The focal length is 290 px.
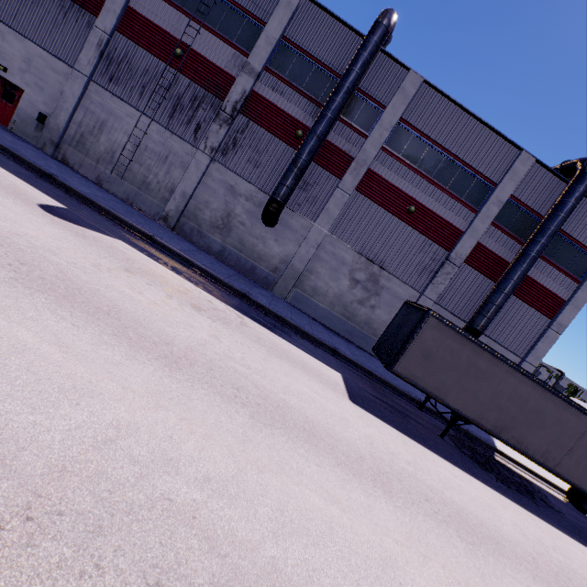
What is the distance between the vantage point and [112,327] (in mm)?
5676

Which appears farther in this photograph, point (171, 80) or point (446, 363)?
point (171, 80)

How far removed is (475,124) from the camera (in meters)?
17.0

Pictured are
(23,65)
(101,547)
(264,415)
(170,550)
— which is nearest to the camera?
(101,547)

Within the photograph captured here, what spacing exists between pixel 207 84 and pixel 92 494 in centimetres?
1983

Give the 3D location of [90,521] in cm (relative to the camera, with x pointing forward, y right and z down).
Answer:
(272, -188, 211)

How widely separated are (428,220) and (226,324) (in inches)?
566

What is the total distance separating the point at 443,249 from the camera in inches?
710

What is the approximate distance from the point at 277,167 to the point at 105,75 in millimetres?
10910

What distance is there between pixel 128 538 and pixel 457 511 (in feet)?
24.5

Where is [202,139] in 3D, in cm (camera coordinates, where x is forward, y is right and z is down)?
(1717, -534, -899)

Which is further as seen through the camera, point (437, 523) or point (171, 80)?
point (171, 80)

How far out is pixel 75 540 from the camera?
99.9 inches

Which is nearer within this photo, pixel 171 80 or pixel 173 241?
pixel 173 241

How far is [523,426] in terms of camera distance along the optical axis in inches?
449

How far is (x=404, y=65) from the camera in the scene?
16.4 meters

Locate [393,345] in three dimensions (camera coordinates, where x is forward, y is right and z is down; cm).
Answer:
(1203, 408, 212)

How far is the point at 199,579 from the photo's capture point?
2.80 meters

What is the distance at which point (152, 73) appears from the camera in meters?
16.7

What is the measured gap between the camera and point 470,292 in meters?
18.4

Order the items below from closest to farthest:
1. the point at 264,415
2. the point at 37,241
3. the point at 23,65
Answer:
1. the point at 264,415
2. the point at 37,241
3. the point at 23,65

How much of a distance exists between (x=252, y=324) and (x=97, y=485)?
8.08m

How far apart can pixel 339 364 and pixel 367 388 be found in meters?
1.56
